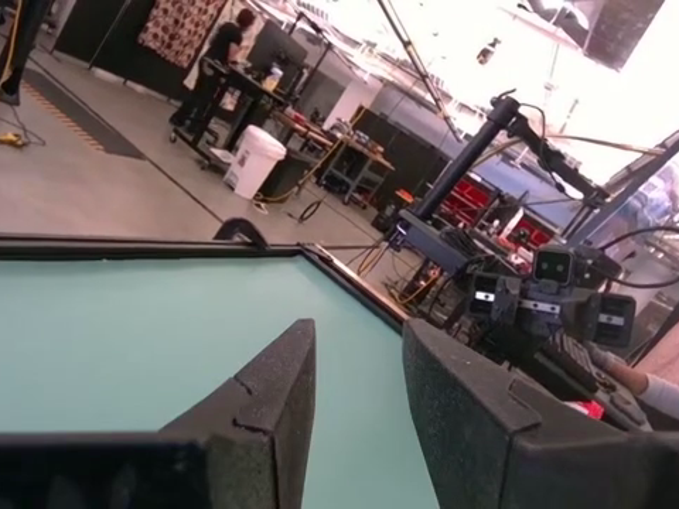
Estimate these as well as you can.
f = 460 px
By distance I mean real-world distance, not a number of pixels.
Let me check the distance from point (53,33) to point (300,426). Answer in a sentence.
Point (53,33) and point (300,426) are 618.9 cm apart.

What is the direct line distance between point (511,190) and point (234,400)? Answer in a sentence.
A straight line from point (511,190) to point (234,400) would be 484.4 cm long.

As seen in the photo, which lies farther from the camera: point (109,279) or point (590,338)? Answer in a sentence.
Between point (109,279) and point (590,338), the object deeper in the scene is point (590,338).

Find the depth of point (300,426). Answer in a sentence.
The distance from the camera to point (300,426) is 7.8 cm.

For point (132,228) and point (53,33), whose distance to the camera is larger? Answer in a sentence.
In terms of distance to the camera, between point (132,228) and point (53,33) the larger belongs to point (53,33).

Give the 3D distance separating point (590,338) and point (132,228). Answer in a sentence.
Taking depth into account, point (590,338) and point (132,228) are 256.6 cm apart.

